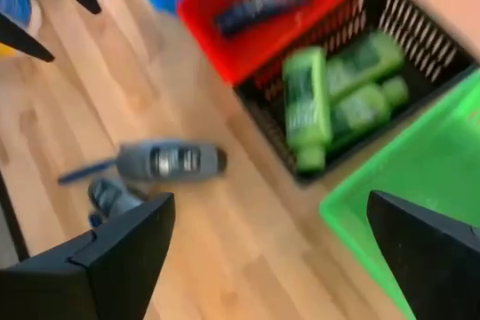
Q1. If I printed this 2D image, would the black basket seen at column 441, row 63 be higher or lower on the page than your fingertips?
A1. Higher.

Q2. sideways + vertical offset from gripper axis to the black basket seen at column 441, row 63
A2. 0.139 m to the right and 0.047 m up.

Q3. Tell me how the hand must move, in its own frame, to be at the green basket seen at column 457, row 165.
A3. 0.159 m to the right, 0.033 m down and 0.124 m forward.

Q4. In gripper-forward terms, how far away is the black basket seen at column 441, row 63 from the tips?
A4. Approximately 0.142 m.

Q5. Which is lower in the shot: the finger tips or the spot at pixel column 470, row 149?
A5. The finger tips.

